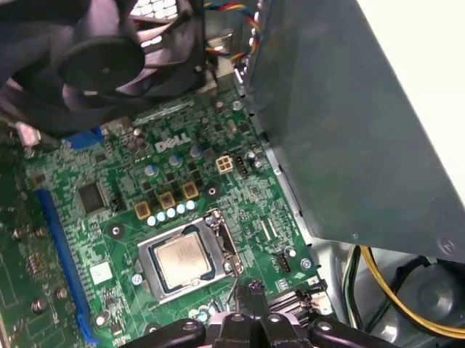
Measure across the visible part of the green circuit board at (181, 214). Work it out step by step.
Real size: about 17.3 cm
Edges: (15, 276), (277, 179)
Apparent size = sqrt((277 - 15)^2 + (276 - 179)^2) = 279 px
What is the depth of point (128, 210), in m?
0.211
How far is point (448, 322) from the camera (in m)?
0.225
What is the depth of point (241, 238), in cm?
21.4
